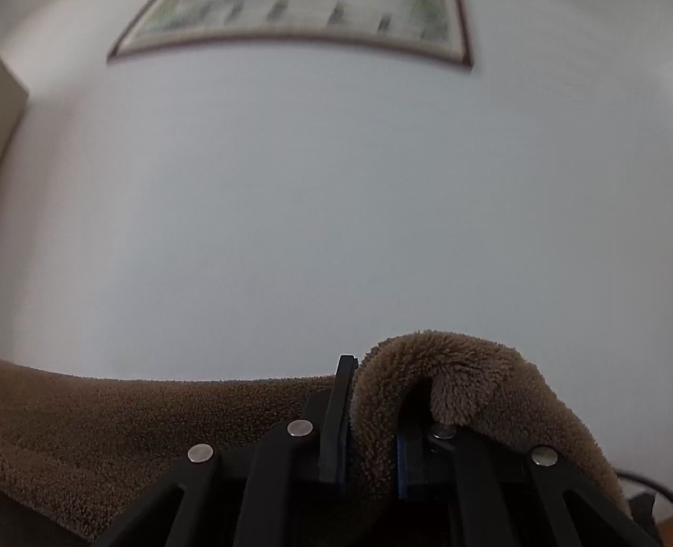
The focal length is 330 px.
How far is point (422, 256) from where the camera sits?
641mm

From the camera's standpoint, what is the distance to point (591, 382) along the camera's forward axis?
1.848 ft

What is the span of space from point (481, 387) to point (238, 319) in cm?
59.4

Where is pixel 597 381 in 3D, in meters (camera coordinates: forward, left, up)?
(0.564, -0.607, -0.259)

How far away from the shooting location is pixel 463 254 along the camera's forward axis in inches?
25.28

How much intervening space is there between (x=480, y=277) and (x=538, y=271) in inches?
5.94

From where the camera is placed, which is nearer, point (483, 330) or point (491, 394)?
point (491, 394)

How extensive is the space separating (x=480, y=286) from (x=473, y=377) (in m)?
0.602

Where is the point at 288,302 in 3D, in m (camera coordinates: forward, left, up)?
(0.622, 0.092, -0.055)

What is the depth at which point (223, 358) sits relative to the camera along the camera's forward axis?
23.92 inches

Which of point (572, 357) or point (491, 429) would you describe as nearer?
point (491, 429)

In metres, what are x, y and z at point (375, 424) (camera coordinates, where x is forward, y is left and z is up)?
(0.078, -0.009, -0.039)

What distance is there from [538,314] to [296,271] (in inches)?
20.35

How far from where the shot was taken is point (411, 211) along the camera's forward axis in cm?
66.6

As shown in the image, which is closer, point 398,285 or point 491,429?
point 491,429

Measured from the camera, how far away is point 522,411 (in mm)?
73

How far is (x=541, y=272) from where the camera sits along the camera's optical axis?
0.627 meters

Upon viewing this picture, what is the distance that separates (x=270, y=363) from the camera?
599 millimetres

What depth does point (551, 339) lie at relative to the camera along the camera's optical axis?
59.0 cm

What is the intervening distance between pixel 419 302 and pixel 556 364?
0.344 meters

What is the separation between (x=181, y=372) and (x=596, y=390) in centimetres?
93.6
